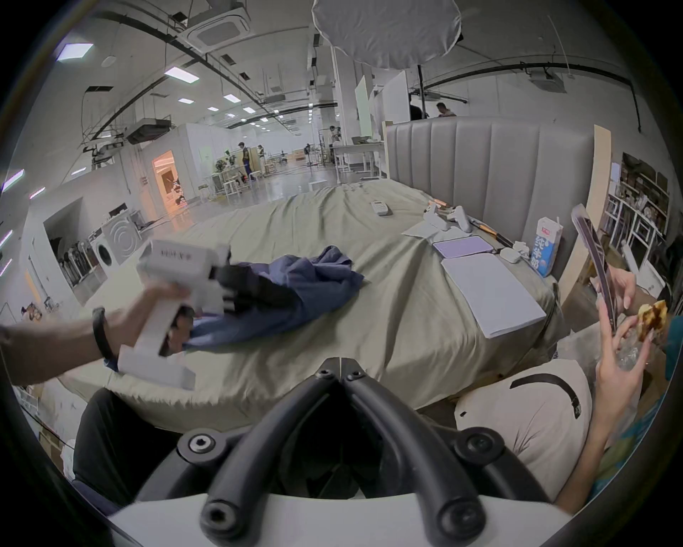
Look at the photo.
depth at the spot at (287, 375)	25 cm.
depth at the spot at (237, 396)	23 cm.
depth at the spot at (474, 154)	48 cm.
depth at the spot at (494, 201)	47 cm.
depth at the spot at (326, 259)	44 cm.
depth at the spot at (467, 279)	35 cm.
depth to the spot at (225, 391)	23 cm.
